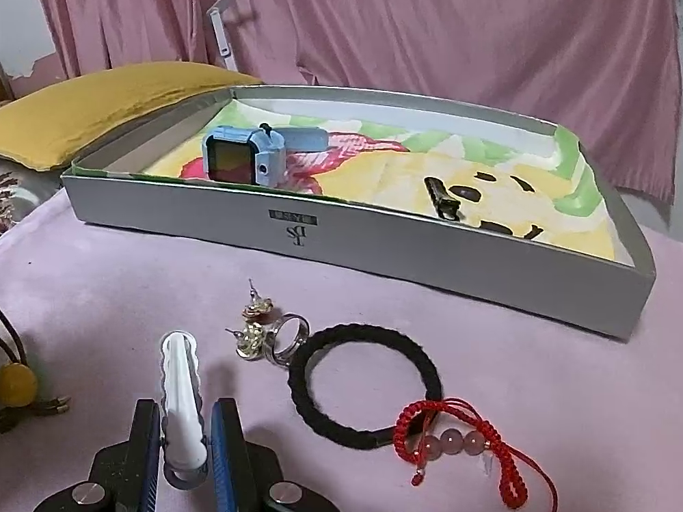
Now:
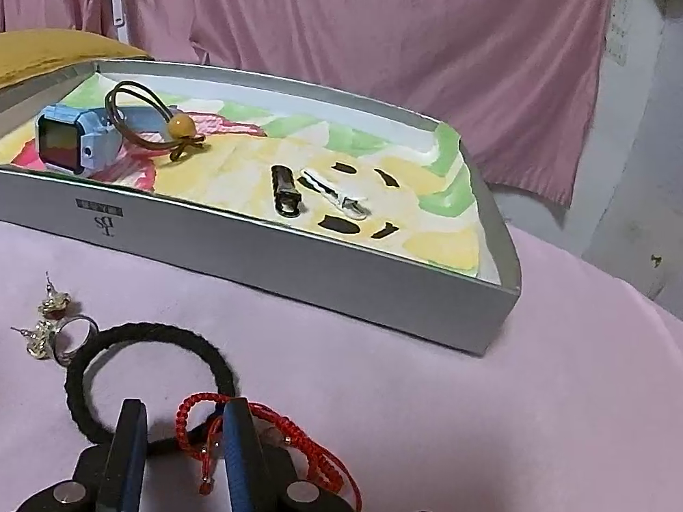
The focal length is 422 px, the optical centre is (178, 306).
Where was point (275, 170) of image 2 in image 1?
[428, 182]
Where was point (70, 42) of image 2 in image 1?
[185, 73]
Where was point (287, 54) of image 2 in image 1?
[392, 72]
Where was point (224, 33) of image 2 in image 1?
[329, 55]
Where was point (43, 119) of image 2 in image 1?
[212, 140]
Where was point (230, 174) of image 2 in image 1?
[389, 188]
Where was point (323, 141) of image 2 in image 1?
[460, 153]
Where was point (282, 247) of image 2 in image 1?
[462, 247]
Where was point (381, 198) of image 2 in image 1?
[521, 203]
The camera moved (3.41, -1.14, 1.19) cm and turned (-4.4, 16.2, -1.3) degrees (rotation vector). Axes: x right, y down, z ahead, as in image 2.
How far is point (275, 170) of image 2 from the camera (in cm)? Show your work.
Same point in image 1: (428, 182)
Lens distortion: too large to triangulate
Depth ≈ 24.7 cm
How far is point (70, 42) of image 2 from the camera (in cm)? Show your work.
Same point in image 1: (185, 73)
Lens distortion: too large to triangulate
Depth ≈ 71.0 cm
